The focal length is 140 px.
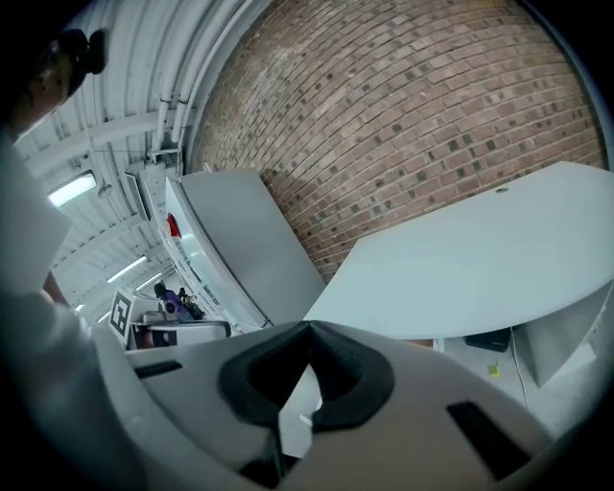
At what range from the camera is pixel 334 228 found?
88.1 cm

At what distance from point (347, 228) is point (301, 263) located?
36.9cm

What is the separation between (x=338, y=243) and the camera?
0.914m

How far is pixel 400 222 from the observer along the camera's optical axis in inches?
25.94

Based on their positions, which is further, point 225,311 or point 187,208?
point 225,311

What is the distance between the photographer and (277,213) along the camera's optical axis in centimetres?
92.4

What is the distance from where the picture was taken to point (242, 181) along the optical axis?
2.595 feet

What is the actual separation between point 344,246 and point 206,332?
845mm

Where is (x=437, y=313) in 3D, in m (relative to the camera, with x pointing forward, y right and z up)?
(0.202, 0.237, -0.119)

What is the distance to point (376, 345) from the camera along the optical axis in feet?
0.219

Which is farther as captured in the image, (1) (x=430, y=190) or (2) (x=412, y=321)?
(1) (x=430, y=190)

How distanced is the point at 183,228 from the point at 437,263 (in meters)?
1.017

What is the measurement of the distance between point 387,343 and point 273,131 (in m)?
1.082

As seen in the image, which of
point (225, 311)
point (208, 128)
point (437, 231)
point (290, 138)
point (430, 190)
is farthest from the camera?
point (208, 128)

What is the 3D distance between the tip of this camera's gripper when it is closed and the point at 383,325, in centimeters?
24.2

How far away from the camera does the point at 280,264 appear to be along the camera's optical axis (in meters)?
0.828

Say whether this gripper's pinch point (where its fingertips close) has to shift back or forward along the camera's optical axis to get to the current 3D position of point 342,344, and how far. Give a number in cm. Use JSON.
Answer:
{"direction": "back", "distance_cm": 3.2}

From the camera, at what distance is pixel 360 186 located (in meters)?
0.683

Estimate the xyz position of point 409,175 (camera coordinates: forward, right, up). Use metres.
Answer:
(0.537, 0.451, 0.335)

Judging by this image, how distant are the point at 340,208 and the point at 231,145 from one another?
105.5 centimetres

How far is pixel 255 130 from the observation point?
0.806m

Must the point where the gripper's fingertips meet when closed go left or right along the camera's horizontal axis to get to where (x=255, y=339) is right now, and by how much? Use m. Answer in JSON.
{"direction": "left", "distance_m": 0.025}

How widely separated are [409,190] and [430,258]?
398mm

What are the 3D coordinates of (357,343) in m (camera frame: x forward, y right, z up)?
(0.072, 0.027, -0.054)

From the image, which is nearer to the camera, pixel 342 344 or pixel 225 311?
pixel 342 344

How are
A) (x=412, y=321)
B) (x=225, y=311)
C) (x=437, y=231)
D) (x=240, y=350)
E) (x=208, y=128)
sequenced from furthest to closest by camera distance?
(x=208, y=128), (x=225, y=311), (x=437, y=231), (x=412, y=321), (x=240, y=350)

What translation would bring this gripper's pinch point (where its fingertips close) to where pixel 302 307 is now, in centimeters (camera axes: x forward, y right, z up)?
(73.6, -3.5, -30.3)
